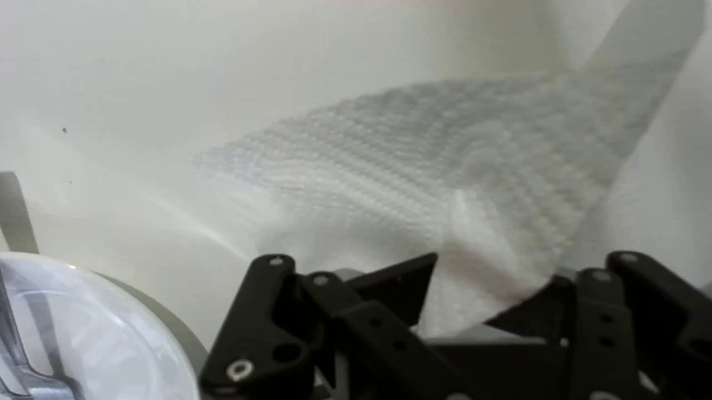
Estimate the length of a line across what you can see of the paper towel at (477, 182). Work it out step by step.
Actual size ~ 9.2 cm
Endpoints: (443, 81), (519, 301)
Size in the image = sqrt((519 - 443)**2 + (301 - 81)**2) = 233 px
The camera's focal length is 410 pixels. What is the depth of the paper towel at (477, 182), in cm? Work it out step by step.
Distance = focal length * actual size / size in the image = 410 * 9.2 / 233 = 16.2 cm
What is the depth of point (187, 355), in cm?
24.0
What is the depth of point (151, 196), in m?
0.20
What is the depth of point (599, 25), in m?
0.16
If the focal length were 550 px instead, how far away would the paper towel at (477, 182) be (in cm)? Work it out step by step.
Distance = focal length * actual size / size in the image = 550 * 9.2 / 233 = 21.7 cm
